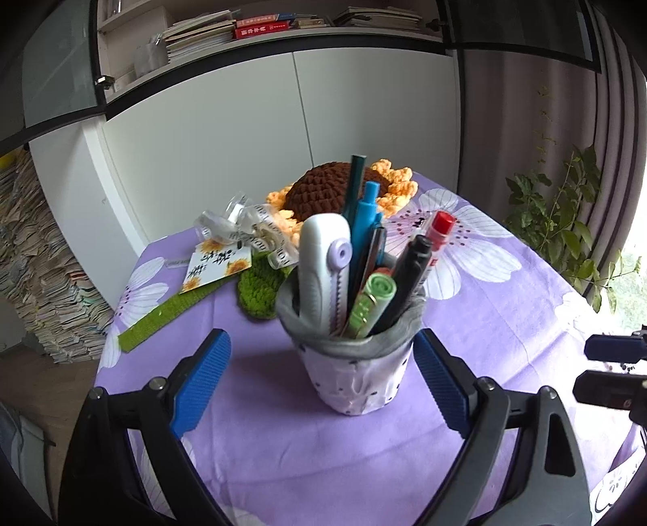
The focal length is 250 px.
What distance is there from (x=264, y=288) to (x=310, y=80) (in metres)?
0.527

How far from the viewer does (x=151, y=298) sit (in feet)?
0.914

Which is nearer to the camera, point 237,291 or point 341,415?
point 341,415

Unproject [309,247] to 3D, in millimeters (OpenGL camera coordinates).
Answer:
(-6, 7, -98)

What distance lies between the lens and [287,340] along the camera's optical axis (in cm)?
21.0

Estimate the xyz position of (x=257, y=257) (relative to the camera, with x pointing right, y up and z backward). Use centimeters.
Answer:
(-7.3, 0.8, -26.0)

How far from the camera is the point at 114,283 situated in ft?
1.791

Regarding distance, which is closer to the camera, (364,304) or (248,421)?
(364,304)

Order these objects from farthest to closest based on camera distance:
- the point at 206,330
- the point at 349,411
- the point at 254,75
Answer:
1. the point at 254,75
2. the point at 206,330
3. the point at 349,411

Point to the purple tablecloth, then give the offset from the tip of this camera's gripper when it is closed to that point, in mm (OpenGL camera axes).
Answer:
(506,324), offset (168, -21, -50)

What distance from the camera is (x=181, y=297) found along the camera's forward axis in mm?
237

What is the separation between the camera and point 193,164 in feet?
1.691

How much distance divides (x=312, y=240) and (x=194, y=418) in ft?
0.274

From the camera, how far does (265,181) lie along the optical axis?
60.8 centimetres

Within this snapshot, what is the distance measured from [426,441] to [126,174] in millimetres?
754

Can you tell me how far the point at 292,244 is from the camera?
0.796ft

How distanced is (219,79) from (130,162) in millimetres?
302

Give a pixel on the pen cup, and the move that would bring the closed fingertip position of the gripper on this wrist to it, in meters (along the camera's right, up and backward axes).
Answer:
[356, 364], offset (0.013, -0.006, 0.035)

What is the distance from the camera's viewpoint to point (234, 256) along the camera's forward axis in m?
0.261
